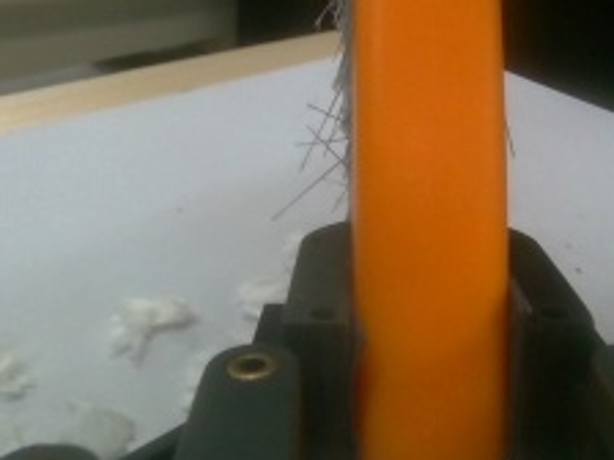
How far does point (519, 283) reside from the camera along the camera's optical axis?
84mm

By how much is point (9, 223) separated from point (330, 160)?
7.23 inches

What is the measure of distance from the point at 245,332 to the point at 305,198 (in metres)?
0.110

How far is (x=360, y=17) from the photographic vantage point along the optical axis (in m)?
0.087

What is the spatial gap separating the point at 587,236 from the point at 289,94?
0.799ft

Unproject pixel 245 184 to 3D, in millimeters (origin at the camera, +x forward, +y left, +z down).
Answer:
(351, 35, -26)

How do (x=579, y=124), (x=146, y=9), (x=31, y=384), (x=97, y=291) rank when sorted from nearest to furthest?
(x=31, y=384)
(x=97, y=291)
(x=579, y=124)
(x=146, y=9)

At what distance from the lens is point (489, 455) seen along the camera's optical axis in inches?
3.14

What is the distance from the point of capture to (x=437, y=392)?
0.262 ft

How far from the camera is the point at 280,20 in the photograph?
151.5 centimetres

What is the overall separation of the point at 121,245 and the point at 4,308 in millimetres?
59

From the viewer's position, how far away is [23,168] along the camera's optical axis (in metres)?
0.349

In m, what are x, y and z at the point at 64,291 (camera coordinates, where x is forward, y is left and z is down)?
(0.270, 0.106, 0.027)

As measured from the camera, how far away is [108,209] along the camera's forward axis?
32.1 cm

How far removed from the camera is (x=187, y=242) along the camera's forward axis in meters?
0.303

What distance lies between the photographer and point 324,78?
495mm

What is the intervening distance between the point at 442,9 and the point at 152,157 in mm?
306

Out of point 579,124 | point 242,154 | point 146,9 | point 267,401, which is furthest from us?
point 146,9

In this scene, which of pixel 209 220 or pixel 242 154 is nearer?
pixel 209 220

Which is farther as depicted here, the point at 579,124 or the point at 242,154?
the point at 579,124

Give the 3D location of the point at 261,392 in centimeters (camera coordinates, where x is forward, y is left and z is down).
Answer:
(6.8, 0.5, 1.9)

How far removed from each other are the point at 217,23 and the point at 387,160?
175.9 centimetres
